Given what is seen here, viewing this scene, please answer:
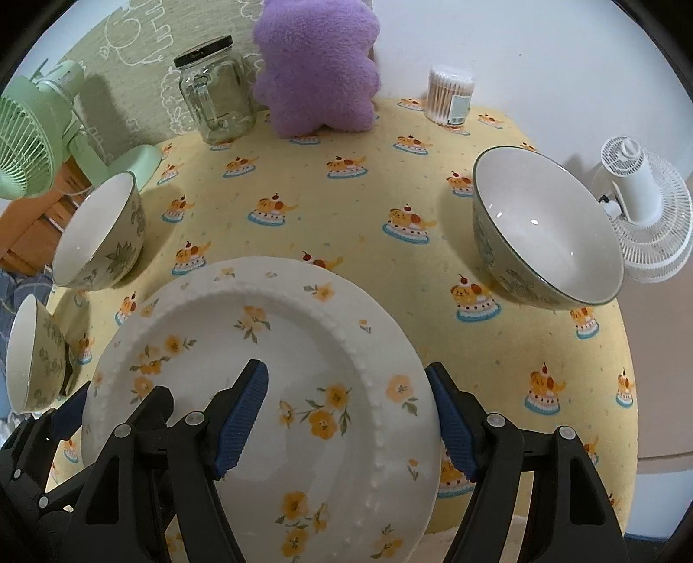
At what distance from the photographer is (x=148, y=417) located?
0.301 ft

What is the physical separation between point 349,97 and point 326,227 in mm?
147

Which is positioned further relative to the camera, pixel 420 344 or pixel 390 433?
pixel 420 344

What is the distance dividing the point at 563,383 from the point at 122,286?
0.392 metres

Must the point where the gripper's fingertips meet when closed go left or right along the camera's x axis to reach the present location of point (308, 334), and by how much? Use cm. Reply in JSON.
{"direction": "left", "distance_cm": 1.8}

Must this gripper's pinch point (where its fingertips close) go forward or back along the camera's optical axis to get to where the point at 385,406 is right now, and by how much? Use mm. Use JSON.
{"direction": "back", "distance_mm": 35}

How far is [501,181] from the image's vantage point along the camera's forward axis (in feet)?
0.485

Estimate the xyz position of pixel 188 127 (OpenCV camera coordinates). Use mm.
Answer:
(-250, -271, 309)

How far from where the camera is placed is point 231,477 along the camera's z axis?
0.115 metres

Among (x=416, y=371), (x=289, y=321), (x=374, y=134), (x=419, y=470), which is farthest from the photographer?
(x=374, y=134)

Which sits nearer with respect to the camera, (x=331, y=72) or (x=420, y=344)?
(x=420, y=344)

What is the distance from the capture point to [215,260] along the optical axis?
197mm

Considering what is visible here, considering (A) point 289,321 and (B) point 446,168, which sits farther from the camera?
(B) point 446,168

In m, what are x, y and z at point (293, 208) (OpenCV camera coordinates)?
(-0.043, -0.075, 0.214)

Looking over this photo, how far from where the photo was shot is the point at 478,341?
159 millimetres

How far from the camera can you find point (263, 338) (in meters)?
0.138

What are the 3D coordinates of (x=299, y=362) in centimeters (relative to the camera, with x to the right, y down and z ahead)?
(-2.3, 3.4, 13.2)

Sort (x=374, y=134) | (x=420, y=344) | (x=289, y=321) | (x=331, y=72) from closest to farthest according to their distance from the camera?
(x=289, y=321) → (x=420, y=344) → (x=331, y=72) → (x=374, y=134)

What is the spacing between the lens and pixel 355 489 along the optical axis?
8.6 cm

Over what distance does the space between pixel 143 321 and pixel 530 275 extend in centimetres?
21.6

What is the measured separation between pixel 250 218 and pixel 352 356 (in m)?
0.163

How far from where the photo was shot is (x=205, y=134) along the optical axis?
0.840 feet

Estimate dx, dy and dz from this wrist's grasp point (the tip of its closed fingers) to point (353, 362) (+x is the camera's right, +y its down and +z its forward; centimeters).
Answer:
(0.2, -1.0, -2.3)

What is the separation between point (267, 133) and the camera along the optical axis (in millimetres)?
272

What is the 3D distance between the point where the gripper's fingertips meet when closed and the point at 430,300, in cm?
7.9

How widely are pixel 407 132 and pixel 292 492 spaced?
0.336 meters

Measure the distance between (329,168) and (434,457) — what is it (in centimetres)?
24.0
